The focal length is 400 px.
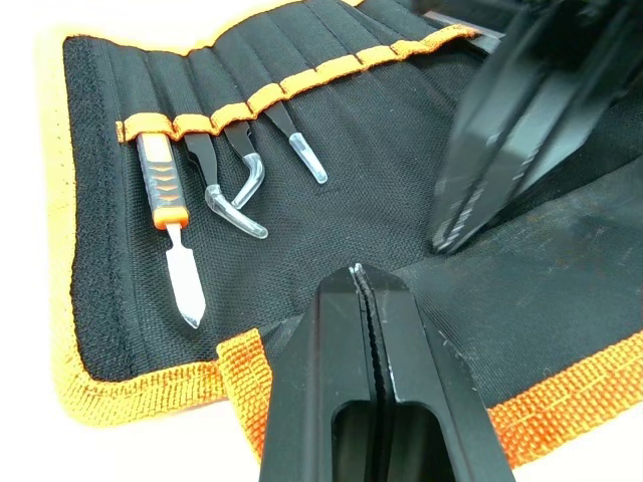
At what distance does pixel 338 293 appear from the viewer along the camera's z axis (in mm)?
78

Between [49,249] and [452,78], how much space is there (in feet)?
0.47

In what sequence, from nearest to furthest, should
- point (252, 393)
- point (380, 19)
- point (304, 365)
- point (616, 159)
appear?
point (304, 365)
point (252, 393)
point (616, 159)
point (380, 19)

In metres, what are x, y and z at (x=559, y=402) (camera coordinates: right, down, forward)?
(0.049, 0.033, 0.080)

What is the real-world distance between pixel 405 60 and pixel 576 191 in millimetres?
79

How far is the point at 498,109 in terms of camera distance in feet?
0.33

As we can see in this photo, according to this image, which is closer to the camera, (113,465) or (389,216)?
(113,465)

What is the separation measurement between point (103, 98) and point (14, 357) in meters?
0.09

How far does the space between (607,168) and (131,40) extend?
19.3cm

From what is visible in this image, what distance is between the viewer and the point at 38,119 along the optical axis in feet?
0.47

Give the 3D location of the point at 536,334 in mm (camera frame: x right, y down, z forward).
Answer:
(49, 22, 89)

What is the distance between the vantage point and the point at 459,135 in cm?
10.4

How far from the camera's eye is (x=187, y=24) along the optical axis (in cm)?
18.7

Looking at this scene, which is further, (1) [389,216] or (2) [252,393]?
(1) [389,216]

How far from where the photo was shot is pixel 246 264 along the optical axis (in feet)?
0.36

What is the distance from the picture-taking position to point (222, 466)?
0.08 m

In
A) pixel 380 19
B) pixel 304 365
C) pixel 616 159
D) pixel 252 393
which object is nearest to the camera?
pixel 304 365

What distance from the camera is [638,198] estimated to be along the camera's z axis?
0.11 m

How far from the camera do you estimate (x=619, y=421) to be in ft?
0.26

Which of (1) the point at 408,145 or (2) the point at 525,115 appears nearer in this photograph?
(2) the point at 525,115

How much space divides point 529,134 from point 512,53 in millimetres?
22

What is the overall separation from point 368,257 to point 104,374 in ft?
0.23

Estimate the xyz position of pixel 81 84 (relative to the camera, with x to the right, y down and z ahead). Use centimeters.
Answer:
(-8.8, -5.7, 14.4)
